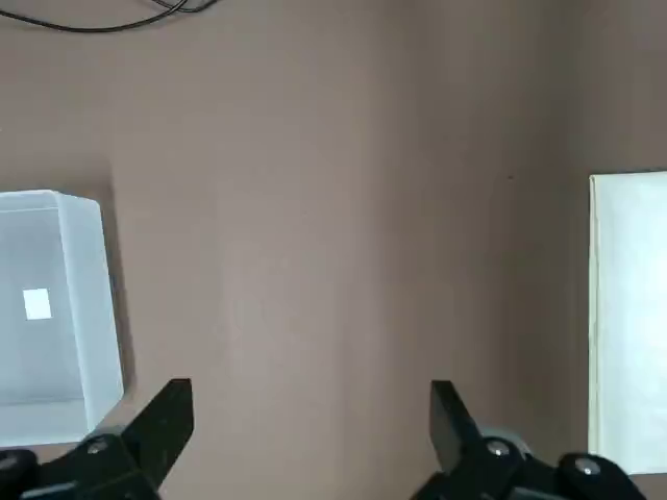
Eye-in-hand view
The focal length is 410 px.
the depth at the surface at column 265, row 82? Use a full sentence.
Answer: The range from the camera to the surface at column 265, row 82 is 22.6 in.
Depth estimate for the surface at column 643, row 351, please. Use a full sentence.
Answer: Measured from the camera, the surface at column 643, row 351 is 23.7 in away.
The surface at column 70, row 456 and the surface at column 319, row 263: which one is nearer to the camera? Use a full sentence.
Answer: Between the surface at column 70, row 456 and the surface at column 319, row 263, the one closer to the camera is the surface at column 70, row 456.
From where this photo was taken, how far away is the surface at column 483, row 289? Use a full sentence.
Answer: The camera is separated from the surface at column 483, row 289 by 23.6 in.
What depth does the camera see the surface at column 601, row 16 at? Use a full sentence.
Answer: The camera sees the surface at column 601, row 16 at a depth of 22.3 in.
Compute the depth of the surface at column 113, row 342 in camera coordinates. Use a full sentence.
Answer: The estimated depth of the surface at column 113, row 342 from the camera is 23.3 in.
